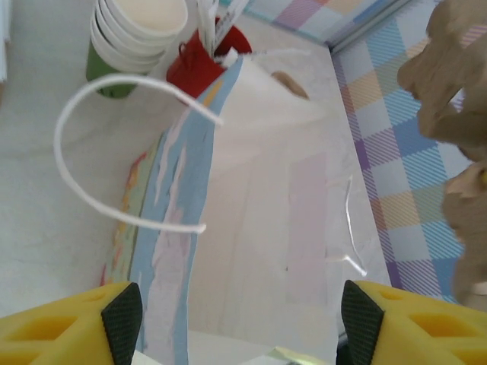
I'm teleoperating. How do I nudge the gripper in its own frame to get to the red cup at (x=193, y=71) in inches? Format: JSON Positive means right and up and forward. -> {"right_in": -2.7, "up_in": 1.1, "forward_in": 15.9}
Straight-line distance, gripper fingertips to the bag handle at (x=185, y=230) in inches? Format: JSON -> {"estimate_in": 3.2}
